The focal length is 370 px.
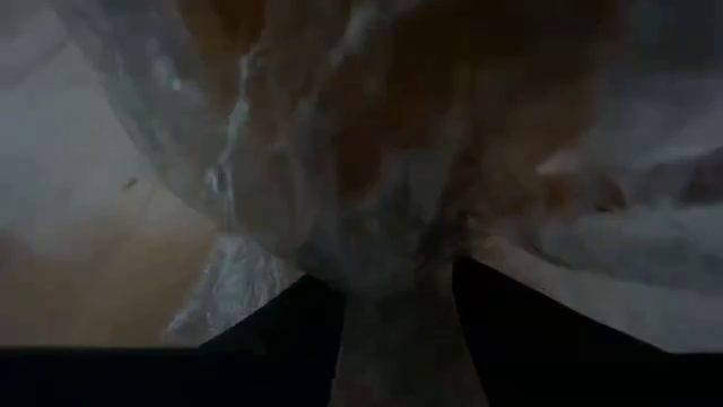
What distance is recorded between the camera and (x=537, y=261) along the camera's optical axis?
12.6 centimetres

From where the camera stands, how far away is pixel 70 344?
12.2 centimetres

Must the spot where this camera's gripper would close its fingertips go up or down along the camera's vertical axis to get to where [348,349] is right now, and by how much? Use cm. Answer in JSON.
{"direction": "down", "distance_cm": 2.5}

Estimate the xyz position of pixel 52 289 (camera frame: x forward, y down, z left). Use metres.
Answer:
(0.134, 0.031, 0.116)

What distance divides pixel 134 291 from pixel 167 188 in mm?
50

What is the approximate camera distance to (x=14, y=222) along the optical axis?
0.156 m

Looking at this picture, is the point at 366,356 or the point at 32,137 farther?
the point at 32,137

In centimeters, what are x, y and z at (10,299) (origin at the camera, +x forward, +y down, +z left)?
(13.4, 3.4, 13.1)

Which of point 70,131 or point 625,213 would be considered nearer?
point 625,213

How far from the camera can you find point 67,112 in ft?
0.649

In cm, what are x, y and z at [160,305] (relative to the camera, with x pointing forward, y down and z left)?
(12.8, 3.5, 7.2)

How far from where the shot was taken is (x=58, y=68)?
226mm

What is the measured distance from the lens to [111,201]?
0.514ft

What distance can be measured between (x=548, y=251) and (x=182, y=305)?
0.424ft

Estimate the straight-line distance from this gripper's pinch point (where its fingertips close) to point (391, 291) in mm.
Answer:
15

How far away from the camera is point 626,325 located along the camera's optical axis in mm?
113

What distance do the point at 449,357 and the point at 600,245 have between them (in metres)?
0.065

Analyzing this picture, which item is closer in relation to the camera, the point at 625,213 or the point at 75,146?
the point at 625,213

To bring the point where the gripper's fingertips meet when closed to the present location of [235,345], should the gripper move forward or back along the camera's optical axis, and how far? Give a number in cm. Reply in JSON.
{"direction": "back", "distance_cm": 5.4}

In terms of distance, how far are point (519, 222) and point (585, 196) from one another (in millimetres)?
27

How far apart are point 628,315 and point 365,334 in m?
0.083

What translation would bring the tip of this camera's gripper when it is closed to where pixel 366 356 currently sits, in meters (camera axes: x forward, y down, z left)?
(0.003, 0.027, 0.010)

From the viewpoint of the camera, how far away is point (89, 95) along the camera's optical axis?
205mm

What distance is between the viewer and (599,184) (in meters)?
0.131

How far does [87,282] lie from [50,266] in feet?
0.067
